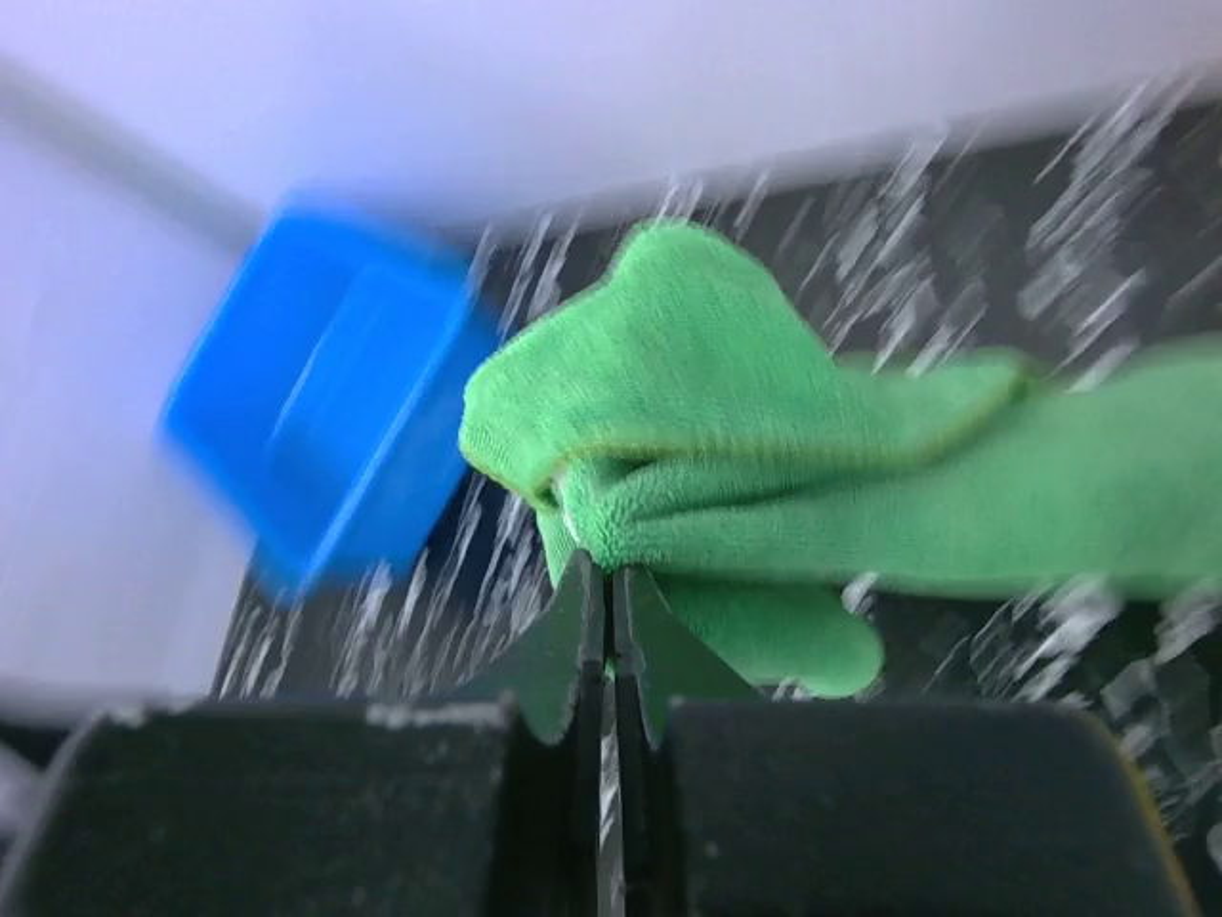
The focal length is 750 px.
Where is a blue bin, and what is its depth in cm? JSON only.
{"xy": [316, 402], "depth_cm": 89.0}
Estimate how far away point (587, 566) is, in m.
0.131
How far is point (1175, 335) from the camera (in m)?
0.437
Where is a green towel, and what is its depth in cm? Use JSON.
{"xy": [722, 486], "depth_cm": 14.1}
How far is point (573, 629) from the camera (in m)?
0.102
